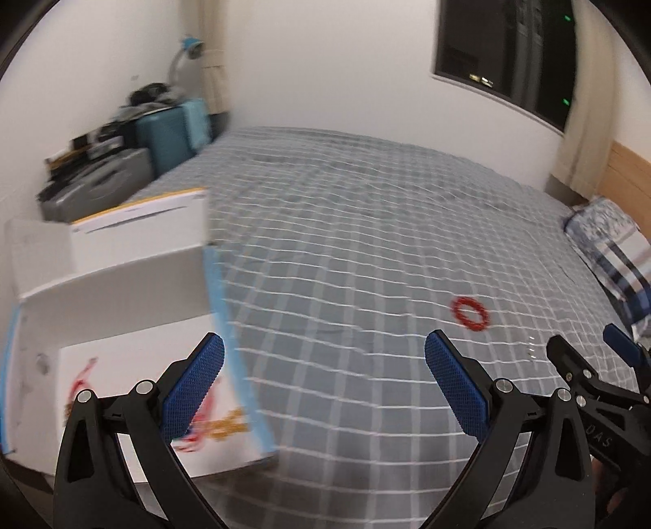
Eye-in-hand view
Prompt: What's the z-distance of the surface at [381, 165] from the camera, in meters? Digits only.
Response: 0.871

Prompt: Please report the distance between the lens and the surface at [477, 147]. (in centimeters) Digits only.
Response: 92.3

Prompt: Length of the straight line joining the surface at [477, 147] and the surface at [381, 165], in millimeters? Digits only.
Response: 549

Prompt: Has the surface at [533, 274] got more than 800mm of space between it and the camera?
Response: nope

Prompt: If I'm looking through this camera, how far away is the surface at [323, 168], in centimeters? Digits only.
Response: 83.2

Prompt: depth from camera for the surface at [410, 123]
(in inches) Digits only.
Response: 37.2

